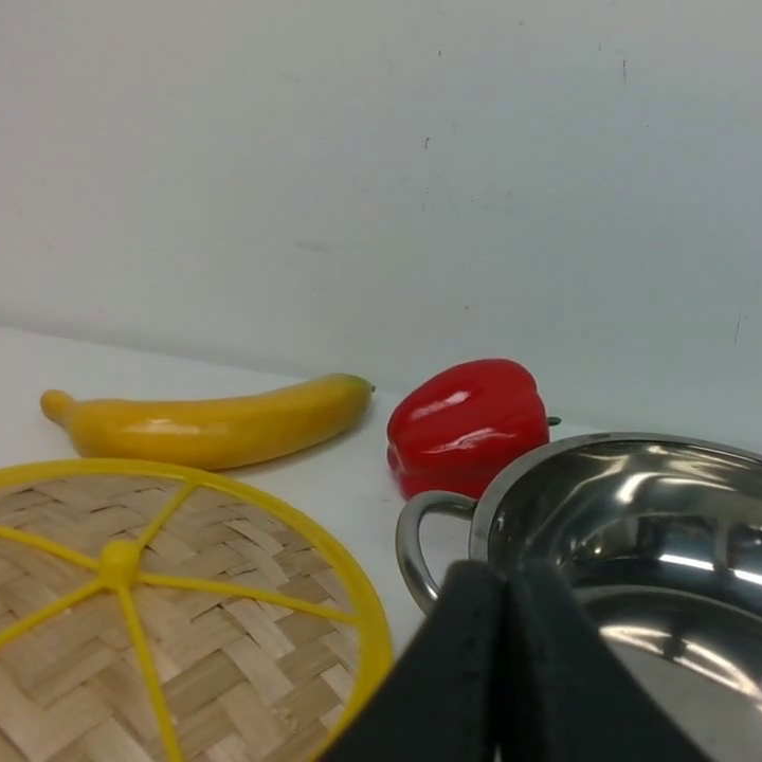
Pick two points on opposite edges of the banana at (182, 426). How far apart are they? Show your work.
Actual span ~ 16.2 cm
Edge pixels: (68, 433), (361, 416)
Span in pixels = sqrt((361 - 68)**2 + (433 - 416)**2) = 293 px
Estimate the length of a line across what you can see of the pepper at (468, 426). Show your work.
Actual span ~ 9.4 cm
Edge pixels: (396, 481), (533, 378)
Span in pixels = sqrt((533 - 396)**2 + (481 - 378)**2) = 171 px
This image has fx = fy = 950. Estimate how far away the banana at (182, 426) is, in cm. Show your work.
Distance from the camera = focal length * actual span / span in pixels = 950 * 16.2 / 293 = 52.5 cm
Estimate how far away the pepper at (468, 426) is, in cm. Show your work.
Distance from the camera = focal length * actual span / span in pixels = 950 * 9.4 / 171 = 52.2 cm
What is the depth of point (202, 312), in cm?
60.9
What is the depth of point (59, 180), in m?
0.562
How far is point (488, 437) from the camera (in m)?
0.505
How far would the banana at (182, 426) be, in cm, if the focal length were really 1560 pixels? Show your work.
Distance from the camera = focal length * actual span / span in pixels = 1560 * 16.2 / 293 = 86.3 cm
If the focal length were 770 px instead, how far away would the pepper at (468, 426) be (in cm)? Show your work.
Distance from the camera = focal length * actual span / span in pixels = 770 * 9.4 / 171 = 42.3 cm
